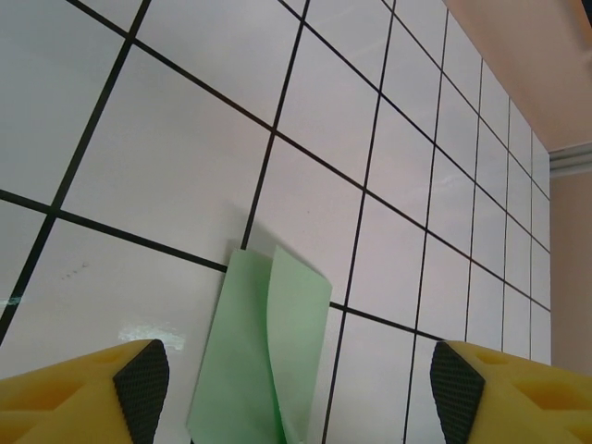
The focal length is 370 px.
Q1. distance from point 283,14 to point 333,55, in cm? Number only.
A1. 5.4

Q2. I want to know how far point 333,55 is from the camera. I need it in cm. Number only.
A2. 29.9

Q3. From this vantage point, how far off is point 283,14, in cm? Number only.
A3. 26.7

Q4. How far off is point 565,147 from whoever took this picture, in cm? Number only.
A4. 69.4

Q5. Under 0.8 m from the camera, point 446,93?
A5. yes

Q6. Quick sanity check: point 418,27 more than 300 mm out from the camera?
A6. yes

